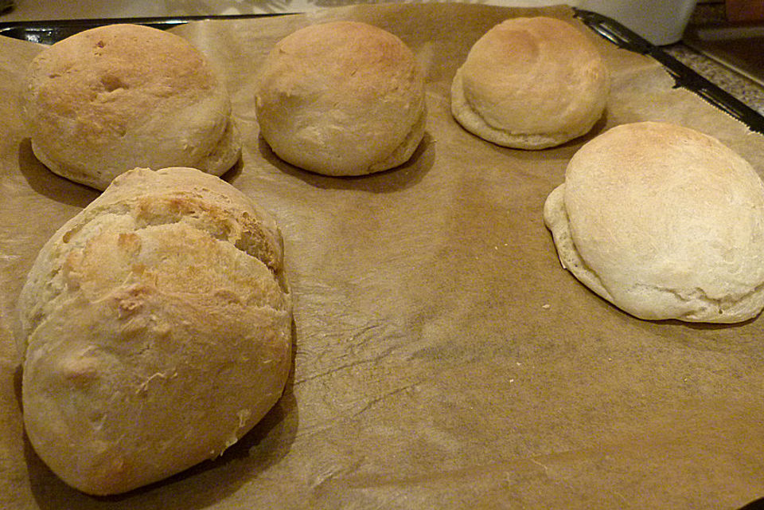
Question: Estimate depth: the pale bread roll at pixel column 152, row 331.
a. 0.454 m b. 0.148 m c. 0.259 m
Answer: c

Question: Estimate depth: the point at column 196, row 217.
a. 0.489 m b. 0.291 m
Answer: b

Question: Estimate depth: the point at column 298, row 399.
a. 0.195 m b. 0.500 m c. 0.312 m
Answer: c

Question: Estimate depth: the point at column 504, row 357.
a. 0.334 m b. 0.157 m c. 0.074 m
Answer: a

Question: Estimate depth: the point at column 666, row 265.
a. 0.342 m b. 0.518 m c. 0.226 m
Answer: a

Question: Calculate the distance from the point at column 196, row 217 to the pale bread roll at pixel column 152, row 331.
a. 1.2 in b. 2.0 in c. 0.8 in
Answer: b

